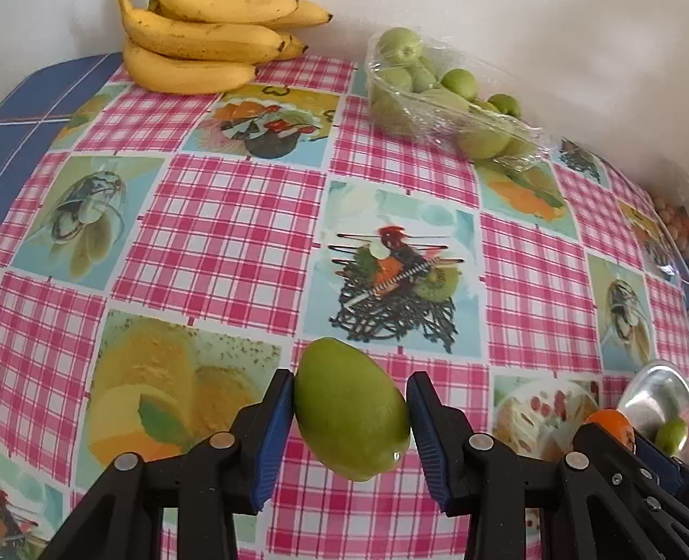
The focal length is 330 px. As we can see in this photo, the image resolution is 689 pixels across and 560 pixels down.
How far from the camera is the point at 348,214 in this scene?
0.738 ft

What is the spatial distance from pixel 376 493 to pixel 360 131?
0.270 m

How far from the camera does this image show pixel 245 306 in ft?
0.609

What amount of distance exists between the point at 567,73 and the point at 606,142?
0.431 ft

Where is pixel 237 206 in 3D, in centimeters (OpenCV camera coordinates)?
(-7.3, -5.0, 21.3)

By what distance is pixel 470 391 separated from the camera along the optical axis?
0.606 feet

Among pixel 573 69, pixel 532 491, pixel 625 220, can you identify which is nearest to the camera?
pixel 532 491

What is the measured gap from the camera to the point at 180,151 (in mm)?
227

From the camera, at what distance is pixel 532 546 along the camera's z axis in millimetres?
141

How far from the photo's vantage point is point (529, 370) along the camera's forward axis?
196mm

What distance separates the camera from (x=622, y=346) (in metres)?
0.223

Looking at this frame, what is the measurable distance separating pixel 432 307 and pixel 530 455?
0.123 m

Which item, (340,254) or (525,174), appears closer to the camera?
(340,254)

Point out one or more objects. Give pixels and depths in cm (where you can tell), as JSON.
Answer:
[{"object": "tray", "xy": [656, 390]}, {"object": "green mango", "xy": [349, 405], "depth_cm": 9.8}]

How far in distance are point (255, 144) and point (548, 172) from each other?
1.000 ft

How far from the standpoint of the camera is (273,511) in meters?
0.139

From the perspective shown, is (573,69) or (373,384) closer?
(373,384)

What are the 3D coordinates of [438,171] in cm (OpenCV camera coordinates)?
(7.8, -9.0, 25.8)
